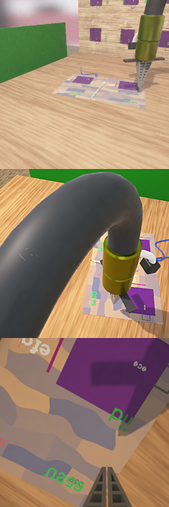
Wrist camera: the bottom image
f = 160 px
distance the surface at x=3, y=453 and the surface at x=117, y=428 about 0.120 metres
distance the surface at x=24, y=344 and the surface at x=163, y=501 about 0.207 metres
distance the surface at x=107, y=376 and the surface at x=28, y=462 about 0.118 metres
Distance from camera to the surface at x=107, y=376: does it exceed 0.2 metres? Yes or no? no
Can you tell how far the surface at x=3, y=453 is from the camera? about 0.172 metres
